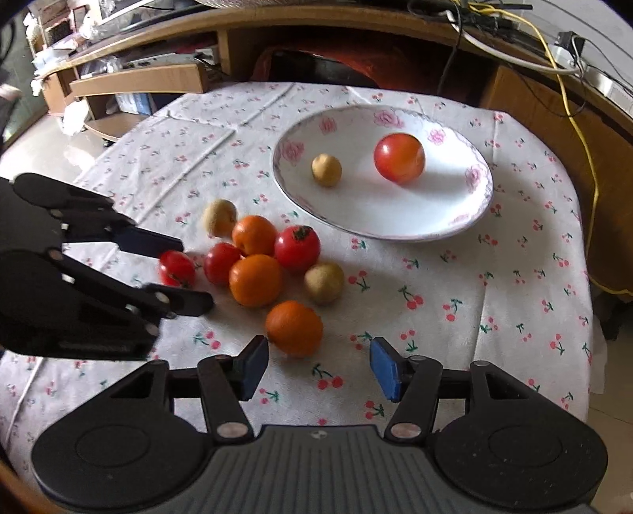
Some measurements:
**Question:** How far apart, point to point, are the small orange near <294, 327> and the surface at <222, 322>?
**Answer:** approx. 5.9 cm

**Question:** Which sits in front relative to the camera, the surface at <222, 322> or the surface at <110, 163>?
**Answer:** the surface at <222, 322>

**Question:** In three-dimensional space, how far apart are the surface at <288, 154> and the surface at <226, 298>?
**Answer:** approx. 13.0 cm

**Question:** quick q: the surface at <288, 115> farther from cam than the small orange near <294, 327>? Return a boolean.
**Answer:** true

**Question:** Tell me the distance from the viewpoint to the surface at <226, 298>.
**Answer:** approx. 19.1 cm

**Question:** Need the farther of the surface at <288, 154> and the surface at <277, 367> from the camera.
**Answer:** the surface at <288, 154>

